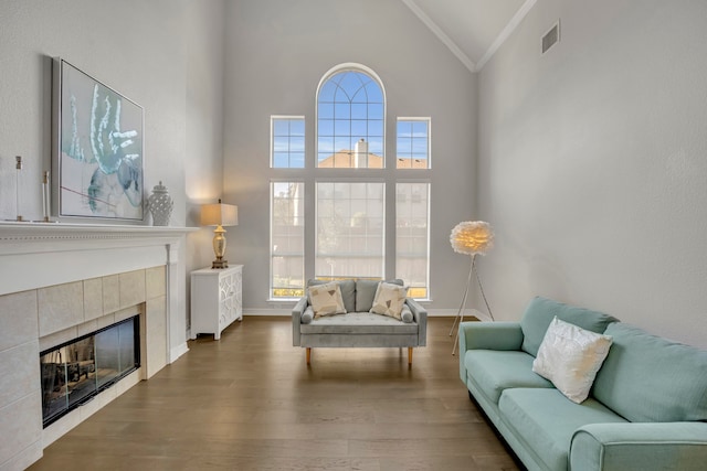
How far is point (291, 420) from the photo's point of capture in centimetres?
257

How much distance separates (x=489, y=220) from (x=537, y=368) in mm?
3075

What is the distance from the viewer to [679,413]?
5.14 ft

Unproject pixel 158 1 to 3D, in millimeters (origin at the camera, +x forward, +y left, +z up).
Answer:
(3576, 2064, 2480)

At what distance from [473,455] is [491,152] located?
4.09 m

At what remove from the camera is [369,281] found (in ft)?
13.7

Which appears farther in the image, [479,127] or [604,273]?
[479,127]

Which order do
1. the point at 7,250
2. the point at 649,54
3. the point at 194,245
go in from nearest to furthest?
the point at 7,250, the point at 649,54, the point at 194,245

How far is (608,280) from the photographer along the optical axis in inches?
105

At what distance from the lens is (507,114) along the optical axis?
4.46 meters

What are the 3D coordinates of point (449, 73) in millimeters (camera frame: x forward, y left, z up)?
(5492, -1554, 2641)

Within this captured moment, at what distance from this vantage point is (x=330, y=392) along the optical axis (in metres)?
3.02

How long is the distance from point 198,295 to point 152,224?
1292 millimetres

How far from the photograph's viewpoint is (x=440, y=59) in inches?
216

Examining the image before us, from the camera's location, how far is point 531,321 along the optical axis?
280 cm

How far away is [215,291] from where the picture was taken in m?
4.33

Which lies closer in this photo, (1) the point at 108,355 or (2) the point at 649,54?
(2) the point at 649,54

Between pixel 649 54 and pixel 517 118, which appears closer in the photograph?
pixel 649 54

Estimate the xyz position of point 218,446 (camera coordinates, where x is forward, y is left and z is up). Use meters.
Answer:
(2.28, 0.91, -1.42)

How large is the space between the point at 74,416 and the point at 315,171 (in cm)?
412

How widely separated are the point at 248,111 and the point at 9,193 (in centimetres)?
386

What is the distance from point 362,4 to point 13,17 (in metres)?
4.67

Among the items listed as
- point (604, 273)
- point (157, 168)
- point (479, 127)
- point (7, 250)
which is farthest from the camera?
point (479, 127)
